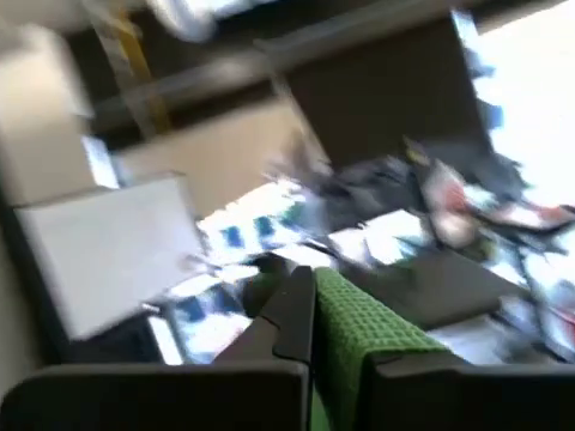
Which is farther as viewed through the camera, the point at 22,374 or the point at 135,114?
the point at 135,114

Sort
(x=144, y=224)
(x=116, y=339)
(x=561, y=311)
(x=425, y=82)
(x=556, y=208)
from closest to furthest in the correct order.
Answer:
(x=556, y=208) < (x=561, y=311) < (x=116, y=339) < (x=144, y=224) < (x=425, y=82)

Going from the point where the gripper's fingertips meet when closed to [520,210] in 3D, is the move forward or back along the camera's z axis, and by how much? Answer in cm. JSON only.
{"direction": "forward", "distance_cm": 207.4}

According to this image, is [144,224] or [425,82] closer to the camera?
[144,224]

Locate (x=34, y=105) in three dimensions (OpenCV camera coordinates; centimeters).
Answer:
(-217.8, -94.2, 323.9)

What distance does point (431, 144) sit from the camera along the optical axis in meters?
3.47

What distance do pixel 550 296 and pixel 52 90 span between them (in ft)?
14.07

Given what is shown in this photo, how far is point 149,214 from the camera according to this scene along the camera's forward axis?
3078 mm

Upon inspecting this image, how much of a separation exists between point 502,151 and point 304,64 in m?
1.95

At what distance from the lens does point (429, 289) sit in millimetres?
1061

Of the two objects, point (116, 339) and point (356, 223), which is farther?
point (356, 223)

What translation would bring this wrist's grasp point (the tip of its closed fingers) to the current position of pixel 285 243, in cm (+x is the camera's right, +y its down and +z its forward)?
(-2.6, 23.8, 342.2)

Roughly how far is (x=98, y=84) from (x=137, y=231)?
1586mm

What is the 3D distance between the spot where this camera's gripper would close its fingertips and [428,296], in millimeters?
997

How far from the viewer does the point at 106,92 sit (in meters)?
3.54

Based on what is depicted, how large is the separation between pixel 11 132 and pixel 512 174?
13.926 feet

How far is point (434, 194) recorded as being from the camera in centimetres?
324.4

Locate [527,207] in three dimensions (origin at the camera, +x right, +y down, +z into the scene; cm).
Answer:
(132.5, -4.3, 214.6)

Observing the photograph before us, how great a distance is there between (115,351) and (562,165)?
13.127ft

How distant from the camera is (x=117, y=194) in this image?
2.90m

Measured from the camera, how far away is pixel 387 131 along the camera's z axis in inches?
136.76

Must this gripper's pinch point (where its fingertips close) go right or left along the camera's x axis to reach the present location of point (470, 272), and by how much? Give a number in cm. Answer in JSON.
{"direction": "right", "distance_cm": 50.0}

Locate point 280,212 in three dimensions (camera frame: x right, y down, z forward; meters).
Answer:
(-0.062, -0.027, 3.530)

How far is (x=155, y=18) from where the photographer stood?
11.358 ft

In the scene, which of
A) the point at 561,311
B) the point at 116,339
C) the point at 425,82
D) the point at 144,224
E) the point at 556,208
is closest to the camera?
the point at 556,208

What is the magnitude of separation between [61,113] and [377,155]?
2.83 meters

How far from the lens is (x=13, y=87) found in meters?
3.20
